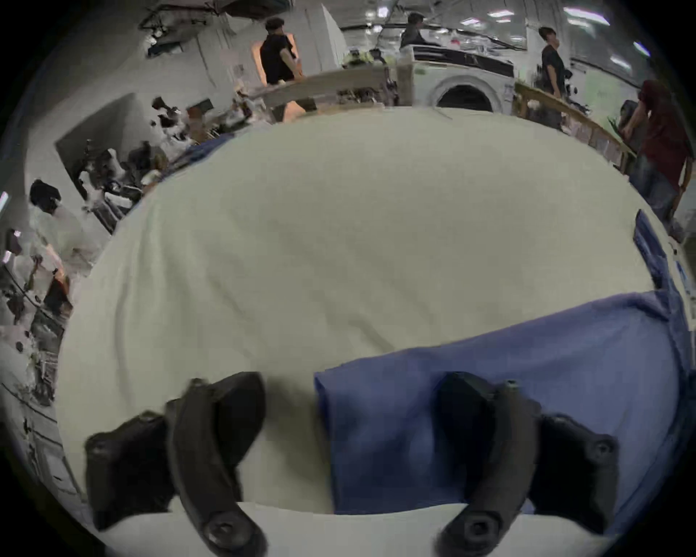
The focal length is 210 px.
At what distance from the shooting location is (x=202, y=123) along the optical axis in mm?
2408

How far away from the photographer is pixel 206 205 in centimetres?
23.3

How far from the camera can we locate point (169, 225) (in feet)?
0.76

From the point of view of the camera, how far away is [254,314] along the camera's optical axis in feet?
0.40

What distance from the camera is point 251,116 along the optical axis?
2.36 metres

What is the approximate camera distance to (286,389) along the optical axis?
95mm

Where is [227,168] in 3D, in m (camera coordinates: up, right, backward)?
(0.213, -0.232, -0.315)

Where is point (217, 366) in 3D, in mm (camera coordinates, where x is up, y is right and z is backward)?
(-54, -82, -105)

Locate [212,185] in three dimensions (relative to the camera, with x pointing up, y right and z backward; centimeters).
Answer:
(15.8, -22.8, -27.6)

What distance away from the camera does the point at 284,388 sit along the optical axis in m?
0.10

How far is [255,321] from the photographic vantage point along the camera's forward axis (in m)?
0.12

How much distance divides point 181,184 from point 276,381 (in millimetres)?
516

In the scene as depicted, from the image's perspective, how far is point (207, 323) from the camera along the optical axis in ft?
0.40

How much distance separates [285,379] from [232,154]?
50.8 centimetres
